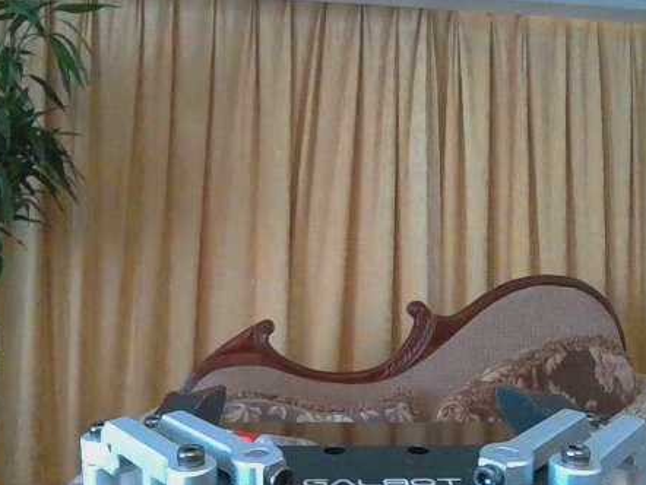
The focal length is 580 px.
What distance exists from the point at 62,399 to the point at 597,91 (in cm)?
286.8

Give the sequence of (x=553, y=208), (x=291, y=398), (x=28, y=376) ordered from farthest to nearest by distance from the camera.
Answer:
(x=553, y=208) > (x=28, y=376) > (x=291, y=398)

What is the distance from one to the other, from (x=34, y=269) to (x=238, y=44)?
135.3cm

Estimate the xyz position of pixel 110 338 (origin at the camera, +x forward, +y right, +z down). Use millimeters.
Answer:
(2534, -935, 423)

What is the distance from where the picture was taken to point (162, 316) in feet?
8.406

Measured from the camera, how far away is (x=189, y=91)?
263.9cm

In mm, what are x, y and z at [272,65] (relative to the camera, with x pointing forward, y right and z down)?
(2678, -230, -815)

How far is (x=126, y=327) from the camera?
2.546 metres

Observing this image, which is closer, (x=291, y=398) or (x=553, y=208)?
(x=291, y=398)

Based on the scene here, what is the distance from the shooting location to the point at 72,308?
2.491 metres

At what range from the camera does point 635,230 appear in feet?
9.181

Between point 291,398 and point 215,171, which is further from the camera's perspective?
point 215,171

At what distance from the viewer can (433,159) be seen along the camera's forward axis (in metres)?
2.696

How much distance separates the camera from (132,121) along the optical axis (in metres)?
2.602

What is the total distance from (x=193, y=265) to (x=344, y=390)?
97.0 centimetres

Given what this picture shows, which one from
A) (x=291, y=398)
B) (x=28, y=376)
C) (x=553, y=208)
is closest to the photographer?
(x=291, y=398)

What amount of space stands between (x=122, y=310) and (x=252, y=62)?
126.9 cm

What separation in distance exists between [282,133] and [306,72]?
1.025 feet

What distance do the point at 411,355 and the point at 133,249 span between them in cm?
131.3

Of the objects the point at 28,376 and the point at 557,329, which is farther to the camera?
the point at 28,376

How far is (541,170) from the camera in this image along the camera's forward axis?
277.4 cm

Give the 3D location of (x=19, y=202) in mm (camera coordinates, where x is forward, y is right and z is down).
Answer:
(2008, -1048, -138)

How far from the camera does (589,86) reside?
2.820 metres
